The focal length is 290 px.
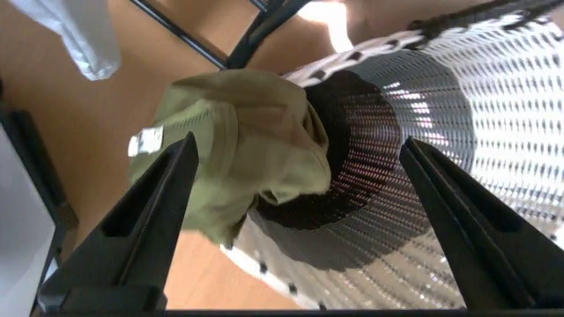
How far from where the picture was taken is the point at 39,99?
499mm

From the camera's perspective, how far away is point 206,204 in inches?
7.40

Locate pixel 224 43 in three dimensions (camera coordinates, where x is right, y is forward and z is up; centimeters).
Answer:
(-11.6, 59.9, 24.7)

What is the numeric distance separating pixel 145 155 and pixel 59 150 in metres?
0.444

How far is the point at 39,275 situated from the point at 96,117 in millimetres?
287

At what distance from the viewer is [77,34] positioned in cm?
28.8

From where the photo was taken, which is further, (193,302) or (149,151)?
(193,302)

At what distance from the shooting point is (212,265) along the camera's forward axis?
68.6 cm

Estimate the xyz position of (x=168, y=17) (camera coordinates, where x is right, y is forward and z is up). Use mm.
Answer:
(-216, 550, 280)

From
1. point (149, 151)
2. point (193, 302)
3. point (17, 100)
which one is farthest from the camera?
point (193, 302)

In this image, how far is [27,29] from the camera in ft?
1.554

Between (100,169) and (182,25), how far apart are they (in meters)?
0.329

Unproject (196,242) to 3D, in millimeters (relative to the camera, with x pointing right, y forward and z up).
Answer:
(-194, 663, -194)

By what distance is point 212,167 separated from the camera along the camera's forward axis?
176mm

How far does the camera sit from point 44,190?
0.356 meters

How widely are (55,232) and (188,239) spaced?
313 millimetres

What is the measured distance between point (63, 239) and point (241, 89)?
0.353m

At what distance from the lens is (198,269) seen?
2.203 ft

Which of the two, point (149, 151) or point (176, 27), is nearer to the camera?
point (149, 151)

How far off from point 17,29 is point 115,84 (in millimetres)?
162

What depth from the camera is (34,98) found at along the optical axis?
1.629 feet

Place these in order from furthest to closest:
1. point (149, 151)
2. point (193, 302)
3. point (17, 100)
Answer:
point (193, 302) → point (17, 100) → point (149, 151)

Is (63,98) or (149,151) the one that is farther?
(63,98)
